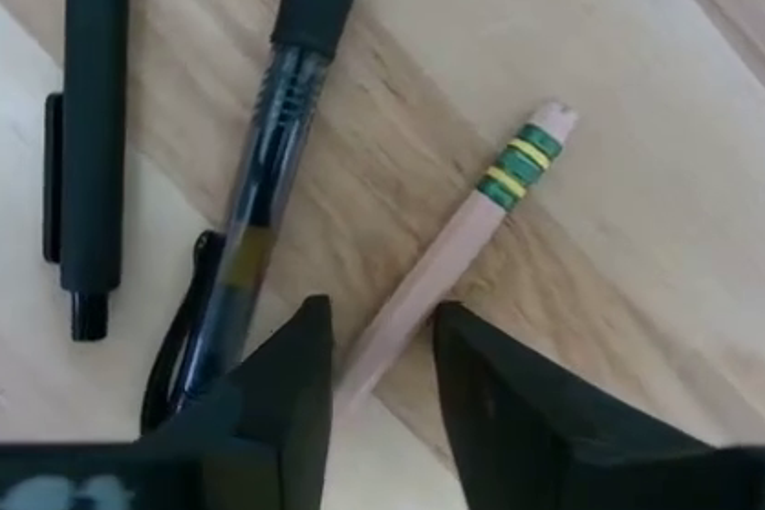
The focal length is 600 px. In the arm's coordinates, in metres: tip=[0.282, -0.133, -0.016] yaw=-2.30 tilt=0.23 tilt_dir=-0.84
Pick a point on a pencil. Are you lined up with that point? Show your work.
Pencil: pixel (458, 251)
Where the gripper would land: (390, 332)
Error right in the picture ≈ 0.010 m
Error up in the picture ≈ 0.017 m
Picture right, in the arm's axes = (cos(yaw), sin(yaw)) = (cos(-2.30), sin(-2.30)) = (-0.666, -0.746)
Picture up, in the arm's axes = (-sin(yaw), cos(yaw)) = (0.746, -0.666)
Move = error right * picture right + error up * picture up = 0.010 * (-0.666, -0.746) + 0.017 * (0.746, -0.666) = (0.006, -0.019) m
Goal = tip + move = (0.282, -0.133) + (0.006, -0.019) = (0.288, -0.152) m
Length of the move = sqrt(0.006^2 + (-0.019)^2) = 0.01992 m
Lined up (within 0.02 m)? 0.01992 < 0.02, so yes
